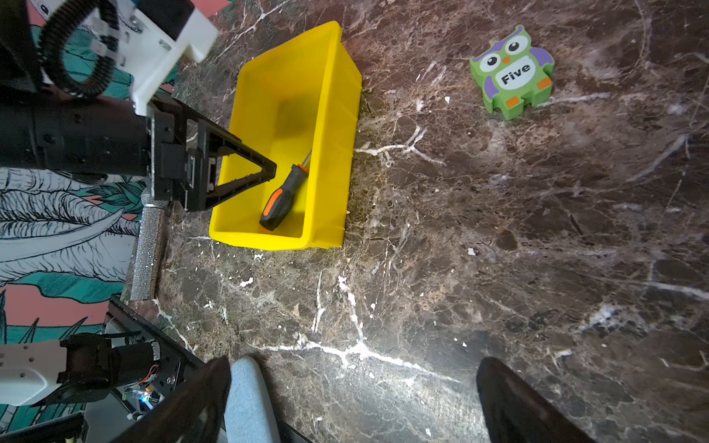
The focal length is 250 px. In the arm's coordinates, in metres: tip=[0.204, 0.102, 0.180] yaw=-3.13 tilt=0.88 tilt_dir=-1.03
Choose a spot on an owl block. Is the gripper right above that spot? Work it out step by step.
Owl block: pixel (513, 68)
Spot straight below the gripper: (441, 327)
Offset right in the picture ≈ 0.087 m
Offset up in the picture ≈ 0.211 m
Picture right, in the arm's axes = (cos(yaw), sin(yaw)) = (cos(-3.13), sin(-3.13)) = (-1.000, -0.012)
Picture up, in the arm's axes = (-sin(yaw), cos(yaw)) = (0.012, -1.000)
Move = offset right × picture right + offset up × picture up = 0.087 × (-1.000, -0.012) + 0.211 × (0.012, -1.000) = (-0.084, -0.212) m
Target = tip + move = (0.204, 0.102) + (-0.084, -0.212) = (0.120, -0.110) m
Length of the move = √((-0.084)² + (-0.212)²) = 0.228 m
Lined up (within 0.02 m)? 0.228 ≥ 0.02, so no
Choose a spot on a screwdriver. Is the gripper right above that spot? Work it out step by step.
Screwdriver: pixel (279, 205)
Spot straight below the gripper: (441, 327)
Offset right in the picture ≈ -0.189 m
Offset up in the picture ≈ 0.138 m
Picture right, in the arm's axes = (cos(yaw), sin(yaw)) = (cos(-3.13), sin(-3.13)) = (-1.000, -0.012)
Picture up, in the arm's axes = (-sin(yaw), cos(yaw)) = (0.012, -1.000)
Move = offset right × picture right + offset up × picture up = -0.189 × (-1.000, -0.012) + 0.138 × (0.012, -1.000) = (0.191, -0.136) m
Target = tip + move = (0.204, 0.102) + (0.191, -0.136) = (0.395, -0.034) m
Length of the move = √(0.191² + (-0.136)²) = 0.234 m
Lined up (within 0.02 m)? 0.234 ≥ 0.02, so no
